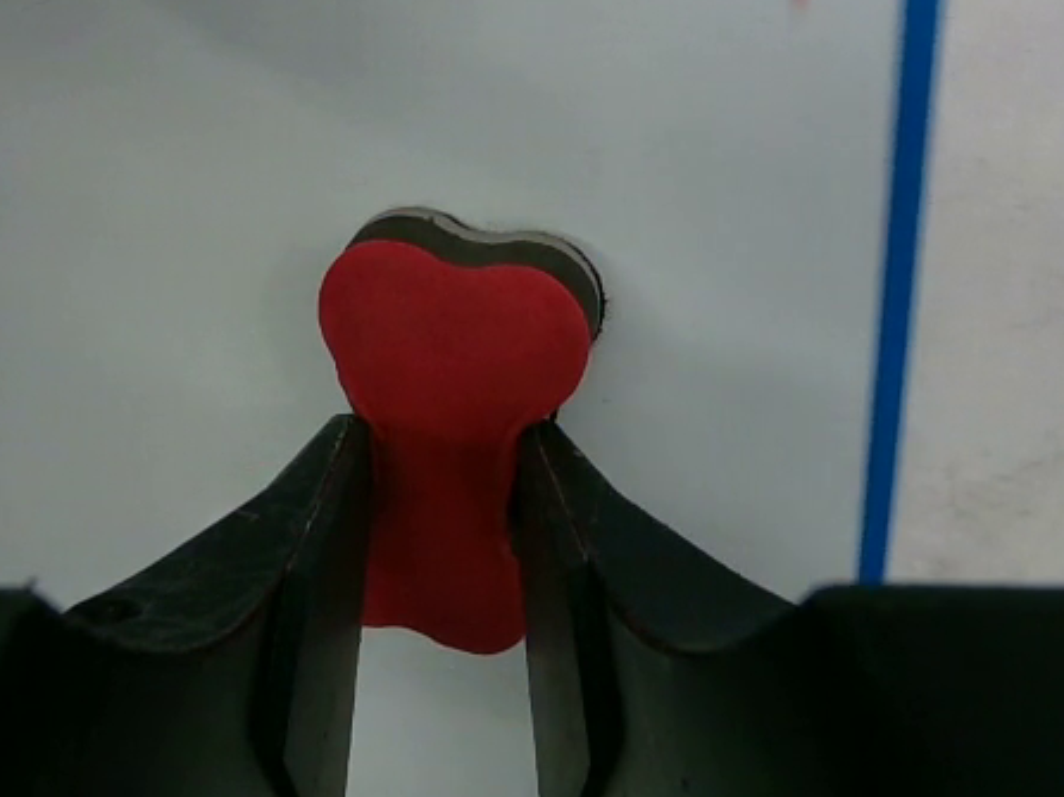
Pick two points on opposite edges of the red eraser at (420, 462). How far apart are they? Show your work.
Physical size ~ 6.3 cm
Endpoints: (379, 627), (480, 231)
Size in pixels = sqrt((480 - 379)**2 + (627 - 231)**2) = 409 px
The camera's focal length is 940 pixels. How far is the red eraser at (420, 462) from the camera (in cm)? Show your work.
Distance from the camera = focal length * physical size / size in pixels = 940 * 6.3 / 409 = 14.5 cm
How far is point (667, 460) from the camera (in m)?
0.159
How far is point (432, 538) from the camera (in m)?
0.141
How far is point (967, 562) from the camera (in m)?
0.243
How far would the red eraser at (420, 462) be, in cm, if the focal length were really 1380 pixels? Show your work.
Distance from the camera = focal length * physical size / size in pixels = 1380 * 6.3 / 409 = 21.3 cm
